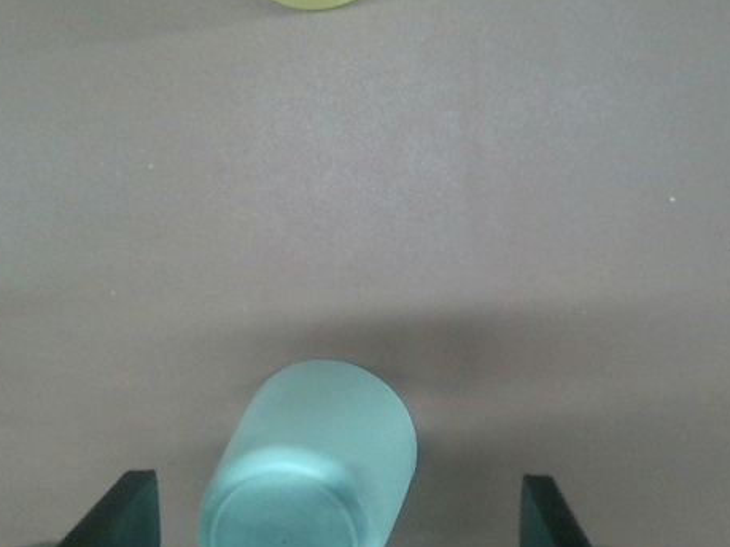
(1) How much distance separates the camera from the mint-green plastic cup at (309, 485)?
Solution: That's 17.0 cm.
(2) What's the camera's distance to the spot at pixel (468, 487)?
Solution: The spot at pixel (468, 487) sits about 25.9 cm away.
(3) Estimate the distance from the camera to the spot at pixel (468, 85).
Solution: It's about 24.8 cm away.
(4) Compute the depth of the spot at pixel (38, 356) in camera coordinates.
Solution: Depth: 27.5 cm.
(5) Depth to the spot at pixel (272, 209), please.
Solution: Roughly 26.0 cm from the viewpoint.
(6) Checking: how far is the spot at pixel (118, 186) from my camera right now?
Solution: That's 26.6 cm.
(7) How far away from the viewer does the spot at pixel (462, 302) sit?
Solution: The camera is 25.4 cm from the spot at pixel (462, 302).
